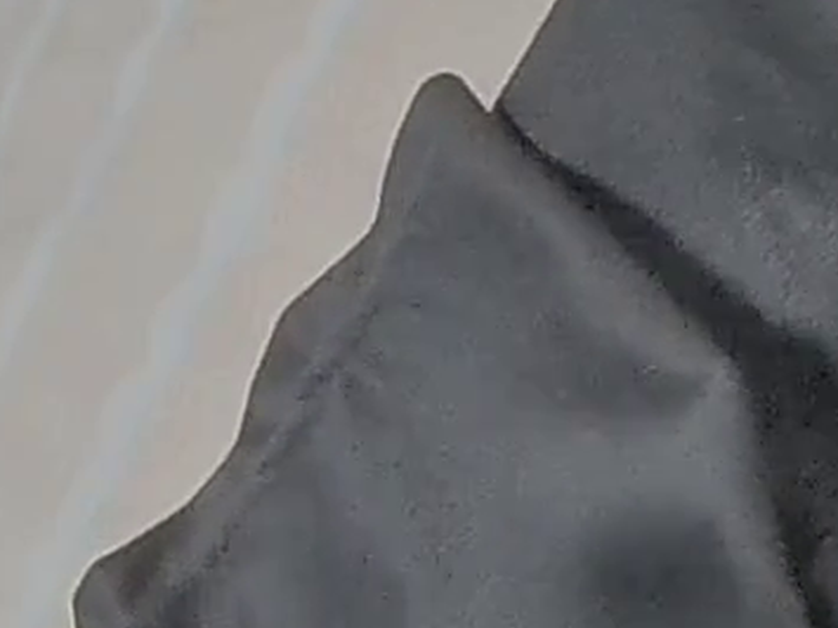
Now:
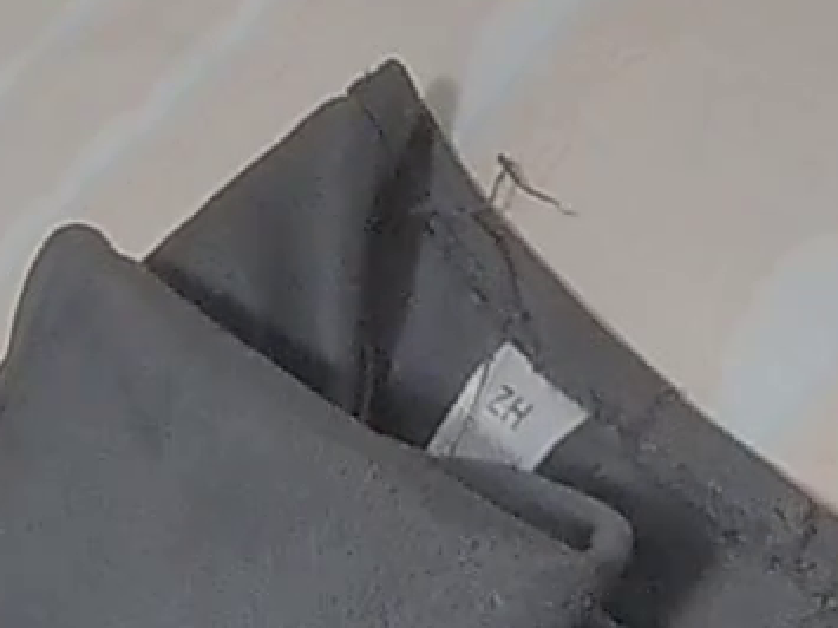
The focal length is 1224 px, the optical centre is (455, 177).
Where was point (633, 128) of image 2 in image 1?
out of view
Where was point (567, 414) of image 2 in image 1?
out of view
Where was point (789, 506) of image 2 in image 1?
out of view
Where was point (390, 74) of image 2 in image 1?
out of view
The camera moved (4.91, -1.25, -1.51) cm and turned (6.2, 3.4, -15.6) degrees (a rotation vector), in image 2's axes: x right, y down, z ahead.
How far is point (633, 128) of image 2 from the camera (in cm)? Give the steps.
Match in image 1: out of view, so can't triangulate
Estimated depth ≈ 17.8 cm
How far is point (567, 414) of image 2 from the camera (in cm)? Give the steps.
Match in image 1: out of view, so can't triangulate
Estimated depth ≈ 15.6 cm
